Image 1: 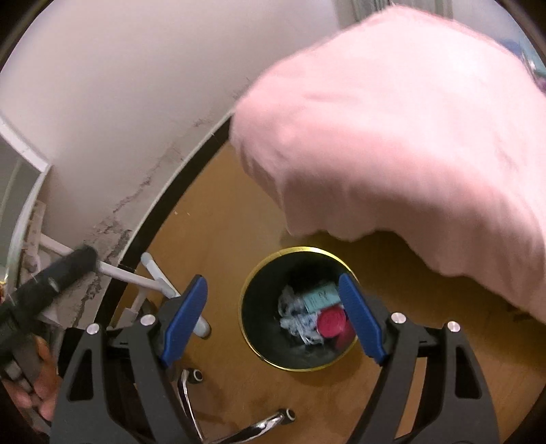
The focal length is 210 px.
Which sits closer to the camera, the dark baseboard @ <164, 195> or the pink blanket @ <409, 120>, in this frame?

the pink blanket

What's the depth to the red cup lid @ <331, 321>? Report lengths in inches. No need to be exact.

20 inches

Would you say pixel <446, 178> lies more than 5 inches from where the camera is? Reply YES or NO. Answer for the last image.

YES

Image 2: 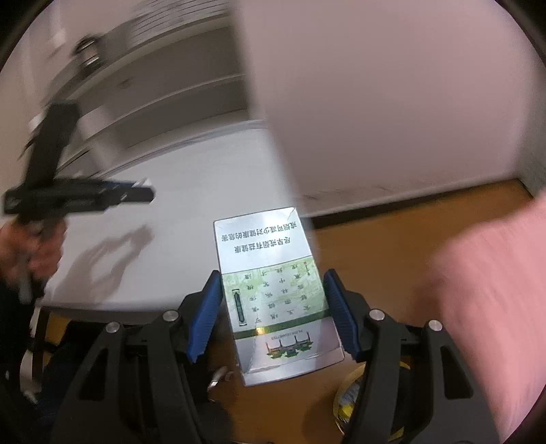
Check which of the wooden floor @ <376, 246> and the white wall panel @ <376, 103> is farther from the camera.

the wooden floor

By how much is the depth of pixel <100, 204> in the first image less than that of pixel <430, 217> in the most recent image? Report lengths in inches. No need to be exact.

13 inches

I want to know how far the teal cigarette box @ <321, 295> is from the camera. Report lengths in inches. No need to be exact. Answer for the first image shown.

21 inches

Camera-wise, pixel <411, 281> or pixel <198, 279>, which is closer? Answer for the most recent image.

pixel <198, 279>

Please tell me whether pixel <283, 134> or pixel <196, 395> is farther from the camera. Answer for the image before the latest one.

pixel <196, 395>

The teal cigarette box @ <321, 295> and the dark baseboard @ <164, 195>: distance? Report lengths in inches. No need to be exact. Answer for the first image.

32 inches

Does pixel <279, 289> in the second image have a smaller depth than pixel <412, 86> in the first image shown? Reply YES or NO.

YES

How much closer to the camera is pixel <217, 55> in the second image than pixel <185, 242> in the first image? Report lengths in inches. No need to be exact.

15 inches

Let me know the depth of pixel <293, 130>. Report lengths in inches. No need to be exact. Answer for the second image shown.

27 inches

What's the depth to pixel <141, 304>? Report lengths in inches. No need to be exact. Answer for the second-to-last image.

26 inches

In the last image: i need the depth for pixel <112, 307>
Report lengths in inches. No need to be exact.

7 inches

